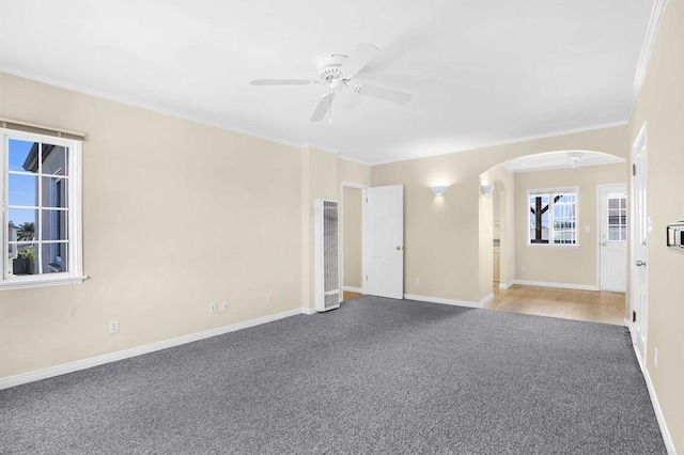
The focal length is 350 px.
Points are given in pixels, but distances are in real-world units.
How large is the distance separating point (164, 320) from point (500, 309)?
15.5ft

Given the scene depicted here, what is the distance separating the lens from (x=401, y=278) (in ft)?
20.6

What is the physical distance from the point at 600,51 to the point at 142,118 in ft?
13.5

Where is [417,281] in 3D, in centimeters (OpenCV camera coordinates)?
(135, 96, 623)

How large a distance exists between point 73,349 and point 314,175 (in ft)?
11.7

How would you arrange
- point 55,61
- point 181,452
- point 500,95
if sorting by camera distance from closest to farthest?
1. point 181,452
2. point 55,61
3. point 500,95

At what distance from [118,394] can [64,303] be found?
40.4 inches

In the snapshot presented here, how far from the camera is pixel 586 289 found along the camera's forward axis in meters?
6.95

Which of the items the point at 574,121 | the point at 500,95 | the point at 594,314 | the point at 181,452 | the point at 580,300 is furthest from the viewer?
the point at 580,300

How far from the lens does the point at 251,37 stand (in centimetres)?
240

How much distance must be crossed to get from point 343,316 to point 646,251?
3.51 meters

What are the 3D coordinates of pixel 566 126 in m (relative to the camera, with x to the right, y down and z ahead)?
(2.88, -1.29, 4.47)

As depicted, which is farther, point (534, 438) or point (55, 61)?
point (55, 61)

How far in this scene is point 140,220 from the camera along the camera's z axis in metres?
3.59

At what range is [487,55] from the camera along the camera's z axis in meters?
2.63

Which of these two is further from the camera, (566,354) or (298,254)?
(298,254)

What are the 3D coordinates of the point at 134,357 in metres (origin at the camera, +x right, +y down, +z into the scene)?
(-2.08, 1.30, 3.49)

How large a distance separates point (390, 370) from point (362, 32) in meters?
2.73

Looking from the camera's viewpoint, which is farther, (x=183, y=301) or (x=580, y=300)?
(x=580, y=300)

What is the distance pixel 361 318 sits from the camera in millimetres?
4977

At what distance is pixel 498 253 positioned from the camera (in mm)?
7852

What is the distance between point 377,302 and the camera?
601 cm

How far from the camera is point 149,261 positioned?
3648 mm
